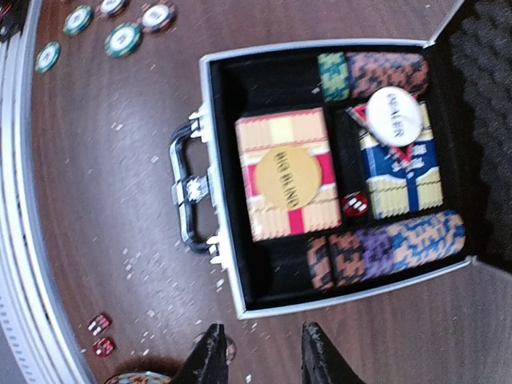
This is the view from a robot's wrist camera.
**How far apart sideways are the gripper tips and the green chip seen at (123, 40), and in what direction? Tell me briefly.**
From here, 14.1 centimetres to the left.

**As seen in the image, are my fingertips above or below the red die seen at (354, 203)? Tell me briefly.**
The fingertips appear below the red die seen at (354, 203) in the image.

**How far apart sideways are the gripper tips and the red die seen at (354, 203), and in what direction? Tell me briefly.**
From here, 7.1 centimetres to the right.

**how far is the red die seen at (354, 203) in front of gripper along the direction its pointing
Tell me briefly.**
11.8 centimetres ahead.

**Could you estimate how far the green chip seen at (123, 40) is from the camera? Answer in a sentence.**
I'd say 22.4 centimetres.

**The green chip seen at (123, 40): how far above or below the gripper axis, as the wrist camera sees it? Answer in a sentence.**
Move 13.7 centimetres up.

